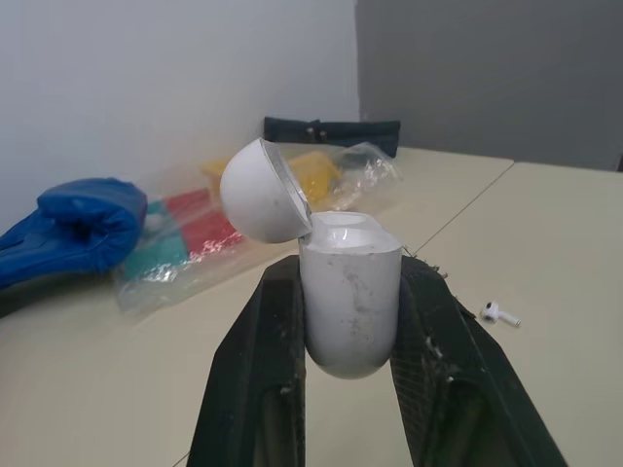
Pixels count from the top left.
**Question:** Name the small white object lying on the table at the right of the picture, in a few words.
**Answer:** a white wireless earbud

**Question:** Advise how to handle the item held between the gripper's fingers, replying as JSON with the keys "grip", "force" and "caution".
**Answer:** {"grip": "hold the lower body by its sides", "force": "gentle", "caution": "avoid pulling on the open lid, as the hinge could be strained"}

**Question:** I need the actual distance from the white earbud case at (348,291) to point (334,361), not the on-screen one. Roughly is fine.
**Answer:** My estimate is 15 mm.

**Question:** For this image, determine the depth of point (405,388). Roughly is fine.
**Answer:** Depth: 71 mm.

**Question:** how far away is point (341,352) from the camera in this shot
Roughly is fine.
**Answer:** It's 73 mm away.

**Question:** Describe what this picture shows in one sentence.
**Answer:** A dark two-fingered gripper holds an open white earbud case above a pale tabletop, with a loose white earbud, a blue padded item, clear plastic bags with colourful contents and a long dark item lying around it.

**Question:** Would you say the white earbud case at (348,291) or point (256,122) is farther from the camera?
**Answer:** Point (256,122).

